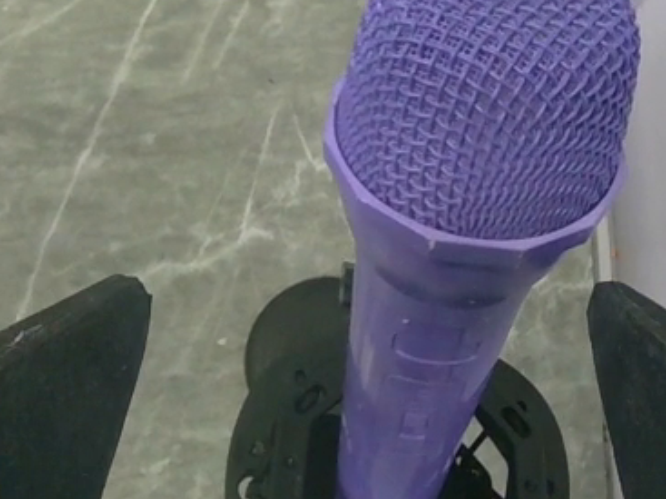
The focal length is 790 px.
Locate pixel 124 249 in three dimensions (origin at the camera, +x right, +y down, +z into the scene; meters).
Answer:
(-0.137, -0.001, 0.537)

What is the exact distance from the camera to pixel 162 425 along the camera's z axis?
0.51 metres

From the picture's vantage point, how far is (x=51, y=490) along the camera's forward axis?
115 mm

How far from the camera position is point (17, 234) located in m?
0.53

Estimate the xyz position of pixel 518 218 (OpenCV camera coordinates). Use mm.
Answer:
(27, -5, 113)

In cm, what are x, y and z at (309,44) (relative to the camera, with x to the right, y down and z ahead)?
(-1.7, -15.5, 58.8)

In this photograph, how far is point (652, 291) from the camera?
56.6cm

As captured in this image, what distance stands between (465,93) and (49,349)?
0.07m

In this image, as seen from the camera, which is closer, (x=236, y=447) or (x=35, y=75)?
(x=236, y=447)

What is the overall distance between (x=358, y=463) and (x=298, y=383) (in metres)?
0.04

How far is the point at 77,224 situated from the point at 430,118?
0.47 metres

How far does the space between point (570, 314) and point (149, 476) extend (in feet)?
1.00

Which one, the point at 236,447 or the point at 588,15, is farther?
the point at 236,447

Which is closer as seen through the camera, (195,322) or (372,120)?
(372,120)

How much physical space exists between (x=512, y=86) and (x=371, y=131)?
0.072ft

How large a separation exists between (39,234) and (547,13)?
1.585 ft

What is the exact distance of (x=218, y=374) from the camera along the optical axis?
526 mm

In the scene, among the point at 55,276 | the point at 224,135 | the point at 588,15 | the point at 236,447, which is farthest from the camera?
the point at 224,135

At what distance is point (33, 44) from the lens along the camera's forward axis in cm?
56.1

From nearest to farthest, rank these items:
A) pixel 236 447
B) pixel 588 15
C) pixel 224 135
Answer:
pixel 588 15 < pixel 236 447 < pixel 224 135

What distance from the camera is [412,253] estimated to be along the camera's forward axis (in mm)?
121

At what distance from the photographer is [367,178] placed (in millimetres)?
116

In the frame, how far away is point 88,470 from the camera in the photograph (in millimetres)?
128
